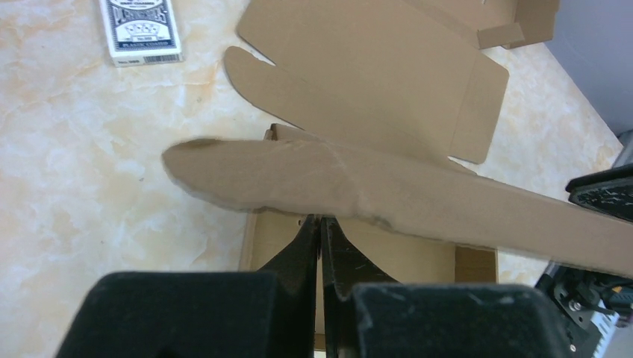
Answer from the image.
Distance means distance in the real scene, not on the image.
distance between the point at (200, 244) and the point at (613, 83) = 740 mm
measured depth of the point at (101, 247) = 282 mm
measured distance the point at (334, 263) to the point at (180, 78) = 323 mm
